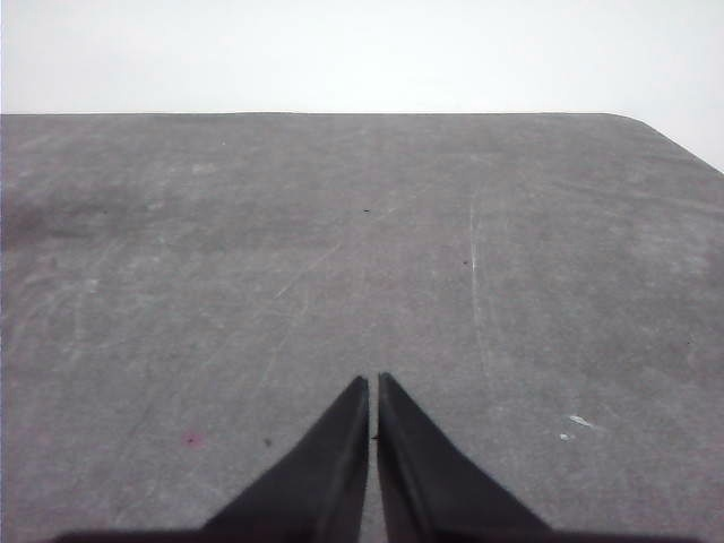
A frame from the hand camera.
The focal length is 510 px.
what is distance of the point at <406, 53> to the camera Around 65.5 centimetres.
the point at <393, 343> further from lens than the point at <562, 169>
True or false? False.
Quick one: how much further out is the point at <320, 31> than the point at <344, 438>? Around 54.5 centimetres.
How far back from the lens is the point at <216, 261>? Around 38.0 centimetres.
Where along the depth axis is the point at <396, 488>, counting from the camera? Around 8.8 centimetres.
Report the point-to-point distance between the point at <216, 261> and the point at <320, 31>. Around 39.1 centimetres.
